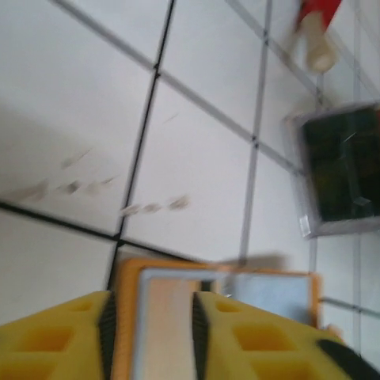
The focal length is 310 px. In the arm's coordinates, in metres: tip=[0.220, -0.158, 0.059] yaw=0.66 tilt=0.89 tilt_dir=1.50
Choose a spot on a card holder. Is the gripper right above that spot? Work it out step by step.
Card holder: at (127, 317)
Where the gripper would land: (72, 286)
Error right in the picture ≈ 0.025 m
Error up in the picture ≈ -0.015 m
Picture right, in the arm's axes = (cos(yaw), sin(yaw)) = (cos(0.66), sin(0.66)) = (0.790, 0.613)
Picture up, in the arm's axes = (-sin(yaw), cos(yaw)) = (-0.613, 0.790)
Move = error right × picture right + error up × picture up = 0.025 × (0.790, 0.613) + (-0.015) × (-0.613, 0.790) = (0.029, 0.003) m
Goal = tip + move = (0.220, -0.158) + (0.029, 0.003) = (0.249, -0.155) m
Distance to move = √(0.029² + 0.003²) = 0.029 m
Lined up (within 0.02 m)? 0.029 ≥ 0.02, so no
